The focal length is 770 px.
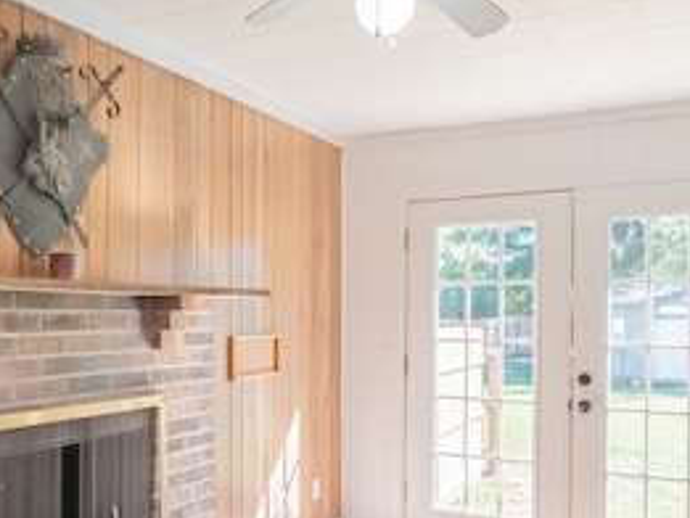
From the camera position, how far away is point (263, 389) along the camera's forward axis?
12.7 feet

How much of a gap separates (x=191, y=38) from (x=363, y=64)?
752 mm

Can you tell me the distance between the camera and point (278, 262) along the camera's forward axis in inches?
160

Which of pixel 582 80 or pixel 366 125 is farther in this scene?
pixel 366 125

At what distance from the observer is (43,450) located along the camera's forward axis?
7.82 feet

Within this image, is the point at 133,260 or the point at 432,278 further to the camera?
the point at 432,278

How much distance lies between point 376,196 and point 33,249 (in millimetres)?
2526

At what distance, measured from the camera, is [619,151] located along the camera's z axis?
4116mm

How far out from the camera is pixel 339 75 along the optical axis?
140 inches

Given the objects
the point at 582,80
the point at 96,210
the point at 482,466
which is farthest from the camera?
the point at 482,466

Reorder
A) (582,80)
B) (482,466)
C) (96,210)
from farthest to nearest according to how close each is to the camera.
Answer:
(482,466)
(582,80)
(96,210)

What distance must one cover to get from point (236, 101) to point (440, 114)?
1.14 metres

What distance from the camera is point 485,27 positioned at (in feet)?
7.47

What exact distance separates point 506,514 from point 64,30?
329 cm

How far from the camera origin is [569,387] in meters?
4.11

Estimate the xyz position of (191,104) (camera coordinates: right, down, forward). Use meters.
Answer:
(-0.69, -0.67, 3.38)

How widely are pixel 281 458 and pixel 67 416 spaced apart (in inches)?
69.0

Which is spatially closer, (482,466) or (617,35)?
(617,35)

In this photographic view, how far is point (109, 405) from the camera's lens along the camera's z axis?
8.66 ft

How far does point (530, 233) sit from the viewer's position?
427cm

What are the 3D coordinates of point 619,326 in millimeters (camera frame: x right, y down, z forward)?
(1377, 359, 4042)

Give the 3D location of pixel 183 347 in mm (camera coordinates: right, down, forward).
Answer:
(-680, 373, 3114)

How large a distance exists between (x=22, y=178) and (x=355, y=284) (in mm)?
2539
